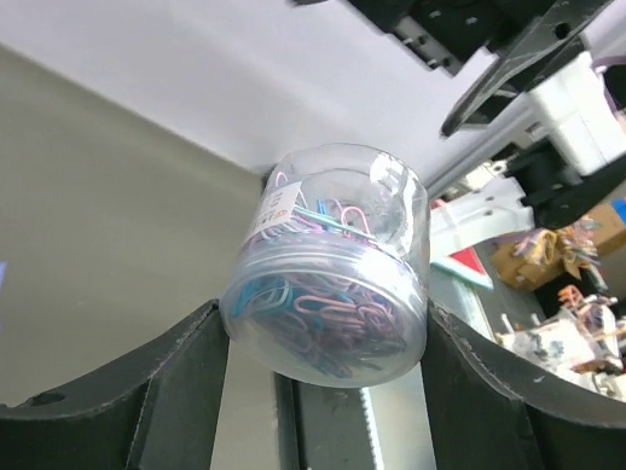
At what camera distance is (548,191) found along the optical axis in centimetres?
54.0

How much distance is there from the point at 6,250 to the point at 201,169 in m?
0.33

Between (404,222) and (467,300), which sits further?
(467,300)

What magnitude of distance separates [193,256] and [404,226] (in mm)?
522

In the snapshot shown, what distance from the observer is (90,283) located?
1.636 ft

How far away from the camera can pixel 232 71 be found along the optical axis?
0.74 m

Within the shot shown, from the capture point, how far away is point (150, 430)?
82 millimetres

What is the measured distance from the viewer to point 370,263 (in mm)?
117

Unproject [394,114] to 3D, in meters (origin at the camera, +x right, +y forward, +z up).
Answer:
(0.145, 0.840, 0.214)

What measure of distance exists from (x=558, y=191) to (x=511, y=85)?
0.32 meters

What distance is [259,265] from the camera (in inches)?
4.63

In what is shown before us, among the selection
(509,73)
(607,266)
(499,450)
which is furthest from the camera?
(607,266)

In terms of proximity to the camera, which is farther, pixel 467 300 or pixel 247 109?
pixel 467 300

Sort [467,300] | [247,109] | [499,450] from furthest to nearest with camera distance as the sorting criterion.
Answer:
1. [467,300]
2. [247,109]
3. [499,450]

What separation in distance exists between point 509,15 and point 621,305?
189.57 inches

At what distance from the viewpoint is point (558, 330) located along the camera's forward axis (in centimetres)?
300.2

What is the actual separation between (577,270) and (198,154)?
3950 mm

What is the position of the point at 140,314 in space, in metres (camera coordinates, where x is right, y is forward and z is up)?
(-0.189, 0.516, -0.088)

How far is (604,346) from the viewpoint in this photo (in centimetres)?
305.3

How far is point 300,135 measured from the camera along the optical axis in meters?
0.85

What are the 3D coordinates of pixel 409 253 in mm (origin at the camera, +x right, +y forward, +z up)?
(26, 129, -5)

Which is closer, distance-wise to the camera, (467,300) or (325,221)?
(325,221)

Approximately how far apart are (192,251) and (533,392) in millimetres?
582
